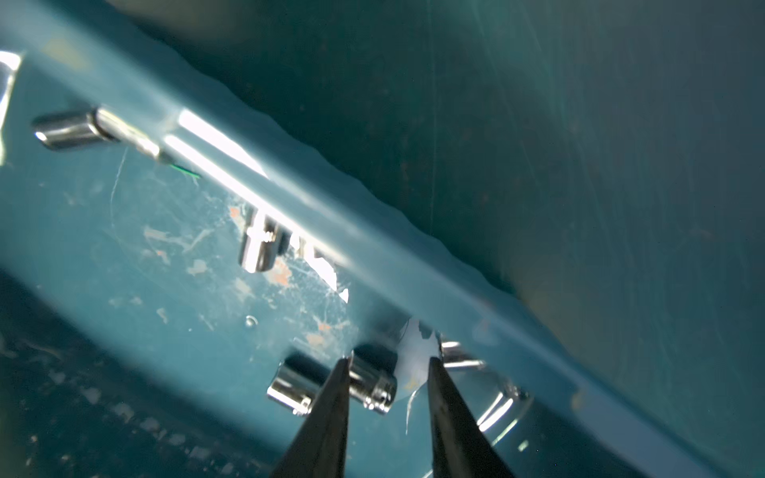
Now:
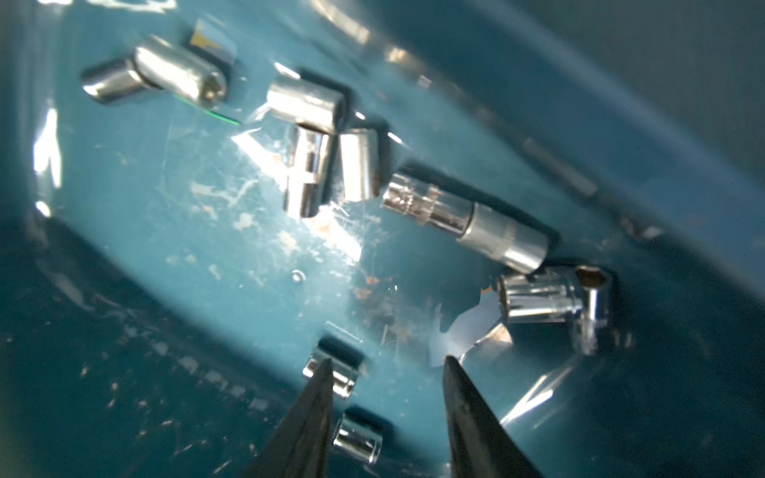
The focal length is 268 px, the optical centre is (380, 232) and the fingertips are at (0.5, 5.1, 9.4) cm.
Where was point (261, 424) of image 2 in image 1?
[201, 475]
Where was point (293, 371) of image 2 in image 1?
[241, 416]
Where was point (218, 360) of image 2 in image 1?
[158, 406]
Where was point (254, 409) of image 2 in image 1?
[194, 458]
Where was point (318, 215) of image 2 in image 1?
[274, 266]
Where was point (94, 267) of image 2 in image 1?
[21, 307]
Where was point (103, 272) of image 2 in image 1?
[31, 312]
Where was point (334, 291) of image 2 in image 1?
[286, 336]
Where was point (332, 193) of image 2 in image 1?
[288, 246]
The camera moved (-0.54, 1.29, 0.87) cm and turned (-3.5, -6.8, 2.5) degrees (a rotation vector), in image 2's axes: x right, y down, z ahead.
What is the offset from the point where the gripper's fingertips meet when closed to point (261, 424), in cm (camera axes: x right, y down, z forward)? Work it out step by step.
Match in image 1: (201, 475)
Lens distortion: small, but non-square pixels can throw off triangulation
Estimated depth ≈ 10.8 cm
Right of the camera ≈ -4.8 cm
Down from the camera ≈ 7.3 cm
From the fingertips = (right, down, depth) - fingertips = (-4.8, 7.3, 10.8) - (0.5, 5.1, 9.4) = (-5.3, 2.2, 1.4) cm
If I closed now, would that point be between the fingertips? no
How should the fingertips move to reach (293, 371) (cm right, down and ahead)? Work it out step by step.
Match in image 1: (241, 416)
Lens distortion: small, but non-square pixels can throw off triangulation
Estimated depth ≈ 12.1 cm
Right of the camera ≈ -3.9 cm
Down from the camera ≈ 5.9 cm
From the fingertips = (right, down, depth) - fingertips = (-3.9, 5.9, 12.1) - (0.5, 5.1, 9.4) = (-4.4, 0.8, 2.7) cm
If I closed now, would that point be between the fingertips? no
